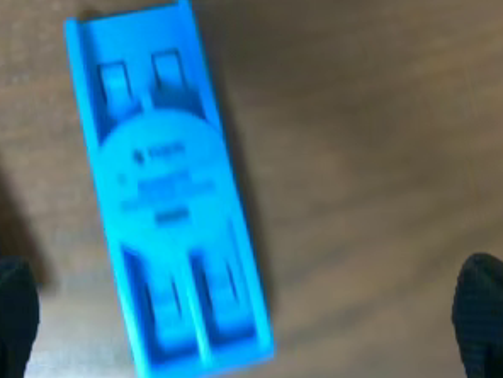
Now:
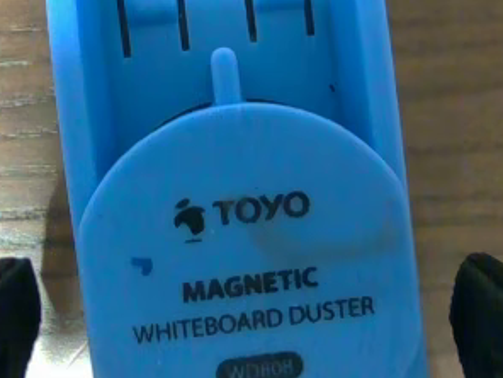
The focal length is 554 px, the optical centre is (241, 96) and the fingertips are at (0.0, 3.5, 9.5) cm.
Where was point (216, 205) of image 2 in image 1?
[147, 150]
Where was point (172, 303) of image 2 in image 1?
[134, 192]
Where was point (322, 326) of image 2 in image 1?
[194, 194]
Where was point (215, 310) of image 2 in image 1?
[151, 193]
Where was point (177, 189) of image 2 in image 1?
[132, 146]
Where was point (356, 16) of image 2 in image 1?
[198, 75]
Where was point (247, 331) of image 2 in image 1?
[165, 200]
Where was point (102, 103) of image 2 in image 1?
[98, 121]
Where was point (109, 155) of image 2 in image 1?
[103, 136]
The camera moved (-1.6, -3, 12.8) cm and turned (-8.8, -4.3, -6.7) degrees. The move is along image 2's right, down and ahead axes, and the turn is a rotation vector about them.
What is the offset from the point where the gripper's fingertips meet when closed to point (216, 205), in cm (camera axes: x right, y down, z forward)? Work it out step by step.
Same point in image 1: (147, 150)
Lens distortion: small
Without the rotation = (147, 150) rotated by (8.8, 4.3, 6.7) degrees = (189, 56)
Parallax in y = 56 - 205 = -149 px
Pixels from centre = 56 - 96 = -40 px
Depth = (focal length * move down - pixels from centre * move ahead) / parallax = (554 * (-3) - (-40) * 12.8) / (-149) = (-1662 - (-512)) / (-149) = -1150 / (-149) = 7.7 cm
Right of the camera = (x - centre x) * depth / focal length = (216 - 241) * 7.7 / 554 = -0.3 cm
Down from the camera = (y - centre y) * depth / focal length = (205 - 96) * 7.7 / 554 = 1.5 cm
Offset = (right, down, depth) - fingertips = (-0.3, 1.5, 7.7) - (0.0, 3.5, 9.5) = (-0.3, -2.0, -1.8) cm
Between the fingers? no
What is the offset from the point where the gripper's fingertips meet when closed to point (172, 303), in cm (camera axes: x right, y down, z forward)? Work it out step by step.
Same point in image 1: (134, 192)
Lens distortion: small
Without the rotation = (134, 192) rotated by (8.8, 4.3, 6.7) degrees = (172, 95)
Parallax in y = 95 - 303 = -208 px
Pixels from centre = 95 - 96 = -1 px
Depth = (focal length * move down - pixels from centre * move ahead) / parallax = (554 * (-3) - (-1) * 12.8) / (-208) = (-1662 - (-12.8)) / (-208) = -1649.2 / (-208) = 7.9 cm
Right of the camera = (x - centre x) * depth / focal length = (172 - 241) * 7.9 / 554 = -1.0 cm
Down from the camera = (y - centre y) * depth / focal length = (303 - 96) * 7.9 / 554 = 3.0 cm
Offset = (right, down, depth) - fingertips = (-1.0, 3.0, 7.9) - (0.0, 3.5, 9.5) = (-1.0, -0.5, -1.6) cm
Between the fingers? maybe
